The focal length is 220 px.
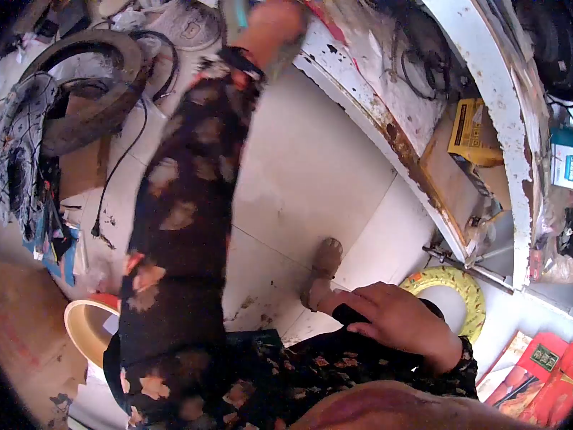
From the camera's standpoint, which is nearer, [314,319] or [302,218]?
[302,218]

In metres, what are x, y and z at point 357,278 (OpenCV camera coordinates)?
(0.270, 0.245, 0.788)

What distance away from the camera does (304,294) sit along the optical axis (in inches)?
27.15

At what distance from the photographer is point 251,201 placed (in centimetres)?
58.4

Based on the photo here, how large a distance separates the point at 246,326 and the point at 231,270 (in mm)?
235

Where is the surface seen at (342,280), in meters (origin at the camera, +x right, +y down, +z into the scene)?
(0.201, 0.238, 0.762)

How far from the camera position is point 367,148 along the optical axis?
60.1 cm

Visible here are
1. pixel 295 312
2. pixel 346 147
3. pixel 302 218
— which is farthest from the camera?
pixel 295 312

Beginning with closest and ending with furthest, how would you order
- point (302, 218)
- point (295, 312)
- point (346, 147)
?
1. point (346, 147)
2. point (302, 218)
3. point (295, 312)

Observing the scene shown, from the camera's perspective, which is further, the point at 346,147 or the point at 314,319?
the point at 314,319

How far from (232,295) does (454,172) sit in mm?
765

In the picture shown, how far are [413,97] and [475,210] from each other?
489 millimetres

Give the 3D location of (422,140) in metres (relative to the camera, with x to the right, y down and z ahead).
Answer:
(0.332, -0.181, 0.446)

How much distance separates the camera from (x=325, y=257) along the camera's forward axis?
2.261 ft

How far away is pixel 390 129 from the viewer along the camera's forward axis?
16.03 inches

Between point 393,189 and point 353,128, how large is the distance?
1.009 feet

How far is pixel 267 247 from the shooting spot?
0.639 meters

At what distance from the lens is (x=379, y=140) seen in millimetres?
421

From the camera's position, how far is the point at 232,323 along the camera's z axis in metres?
0.666

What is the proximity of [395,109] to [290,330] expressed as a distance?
2.596 feet

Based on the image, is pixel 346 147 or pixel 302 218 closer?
pixel 346 147

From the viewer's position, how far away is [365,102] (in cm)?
37.6

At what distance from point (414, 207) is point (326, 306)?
0.523m
